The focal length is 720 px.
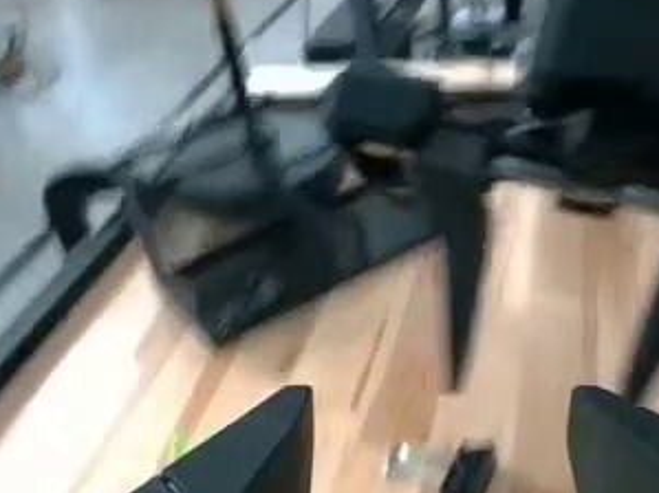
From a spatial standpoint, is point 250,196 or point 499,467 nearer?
point 499,467

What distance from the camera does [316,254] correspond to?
19.69 inches

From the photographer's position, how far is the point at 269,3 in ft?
14.154

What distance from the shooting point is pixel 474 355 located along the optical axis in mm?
422

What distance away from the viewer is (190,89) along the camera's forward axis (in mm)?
3515

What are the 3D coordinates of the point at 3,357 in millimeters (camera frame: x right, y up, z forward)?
(-211, -73, 478)

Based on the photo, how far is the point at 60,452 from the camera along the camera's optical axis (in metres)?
0.415

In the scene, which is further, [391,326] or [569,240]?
[569,240]

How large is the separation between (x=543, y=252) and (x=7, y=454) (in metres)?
0.368

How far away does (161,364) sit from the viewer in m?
0.468

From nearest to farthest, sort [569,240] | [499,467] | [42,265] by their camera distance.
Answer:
[499,467], [569,240], [42,265]

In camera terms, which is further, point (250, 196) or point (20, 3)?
point (20, 3)

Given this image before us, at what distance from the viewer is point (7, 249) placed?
8.339 feet

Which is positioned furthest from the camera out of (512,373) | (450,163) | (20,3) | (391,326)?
(20,3)

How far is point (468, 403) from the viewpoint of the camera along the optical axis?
0.391 meters

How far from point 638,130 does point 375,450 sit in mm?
221

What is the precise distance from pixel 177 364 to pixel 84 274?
13.7 centimetres

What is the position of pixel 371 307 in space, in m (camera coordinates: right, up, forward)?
(0.029, -0.041, 0.481)

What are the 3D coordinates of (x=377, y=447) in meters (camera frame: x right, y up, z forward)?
(0.026, -0.108, 0.376)

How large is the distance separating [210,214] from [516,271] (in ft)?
0.721

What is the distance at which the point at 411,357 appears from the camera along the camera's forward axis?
0.431 m

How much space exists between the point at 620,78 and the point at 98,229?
1.569 ft

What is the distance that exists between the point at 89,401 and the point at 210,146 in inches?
8.39
